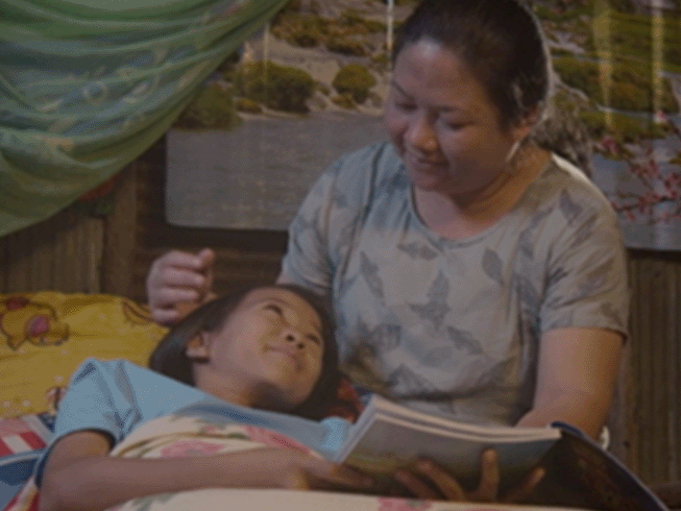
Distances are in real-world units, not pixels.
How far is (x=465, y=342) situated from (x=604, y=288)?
8.4 inches

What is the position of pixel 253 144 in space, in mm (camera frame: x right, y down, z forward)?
(-136, -175, 2036)

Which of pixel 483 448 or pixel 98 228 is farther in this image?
pixel 98 228

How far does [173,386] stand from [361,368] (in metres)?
0.28

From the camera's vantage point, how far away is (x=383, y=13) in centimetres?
214

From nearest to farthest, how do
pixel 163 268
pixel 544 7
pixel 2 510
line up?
pixel 2 510, pixel 163 268, pixel 544 7

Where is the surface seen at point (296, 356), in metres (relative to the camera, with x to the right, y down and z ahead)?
(-0.05, 0.12, 1.59)

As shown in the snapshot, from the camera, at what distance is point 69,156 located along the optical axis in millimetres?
1889

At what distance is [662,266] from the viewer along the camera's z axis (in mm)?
2903

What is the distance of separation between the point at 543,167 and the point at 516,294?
0.20 meters

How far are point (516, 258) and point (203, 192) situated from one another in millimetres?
524

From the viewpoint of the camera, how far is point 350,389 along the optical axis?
1.70 m

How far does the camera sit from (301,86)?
2.09 m

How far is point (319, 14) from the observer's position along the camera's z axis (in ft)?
6.84

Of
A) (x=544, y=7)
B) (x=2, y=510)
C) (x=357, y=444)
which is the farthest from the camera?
(x=544, y=7)

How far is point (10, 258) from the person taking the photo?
1.98 metres

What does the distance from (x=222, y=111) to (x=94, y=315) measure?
0.38 meters

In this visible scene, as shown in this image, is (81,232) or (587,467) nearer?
(587,467)

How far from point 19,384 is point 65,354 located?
0.25ft

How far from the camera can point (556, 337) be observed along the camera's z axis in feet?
5.74

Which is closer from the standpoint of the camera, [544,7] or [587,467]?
[587,467]

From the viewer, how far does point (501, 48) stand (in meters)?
1.76

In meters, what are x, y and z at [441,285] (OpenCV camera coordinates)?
(0.14, 0.04, 1.79)
